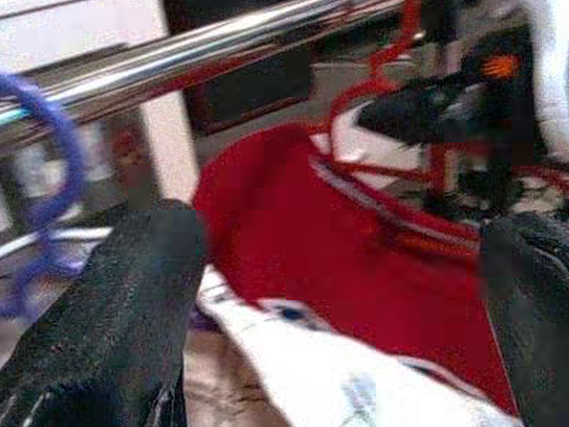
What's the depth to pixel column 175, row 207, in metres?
0.099 m
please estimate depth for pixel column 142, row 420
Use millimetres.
73 mm
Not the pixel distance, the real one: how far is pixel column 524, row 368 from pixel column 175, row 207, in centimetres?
6.0 cm
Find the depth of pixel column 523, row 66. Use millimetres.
243 mm
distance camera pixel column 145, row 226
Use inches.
3.5 in
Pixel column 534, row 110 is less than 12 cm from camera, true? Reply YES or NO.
NO
